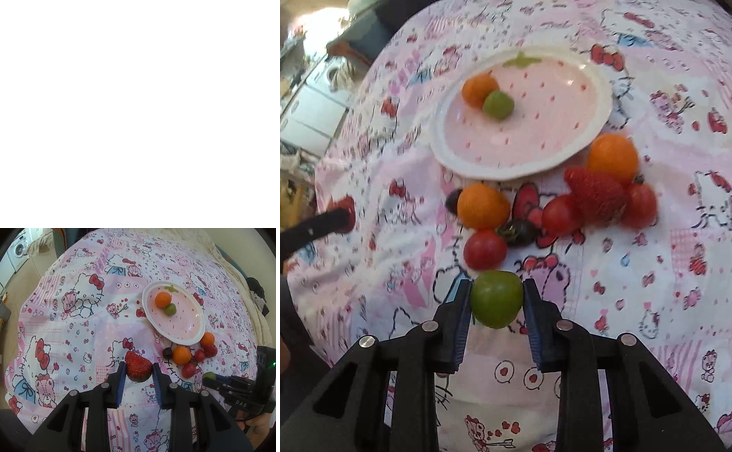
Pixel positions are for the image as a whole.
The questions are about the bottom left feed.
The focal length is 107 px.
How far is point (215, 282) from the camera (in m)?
0.42
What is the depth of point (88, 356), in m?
0.17
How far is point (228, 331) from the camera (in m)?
0.31
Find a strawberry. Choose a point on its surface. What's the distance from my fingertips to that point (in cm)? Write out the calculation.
Where the fingertips would meet: at (138, 366), depth ≈ 13.1 cm
Strawberry: at (138, 368), depth ≈ 11.0 cm
Forward = object depth − fingertip depth = 11.0 − 13.1 = -2.1 cm
Right of the fingertips ≈ 0.0 cm
Down from the fingertips ≈ -0.3 cm
Total distance = √(forward² + right² + down²) = √((-2.1)² + 0.0² + (-0.3)²) = 2.1 cm
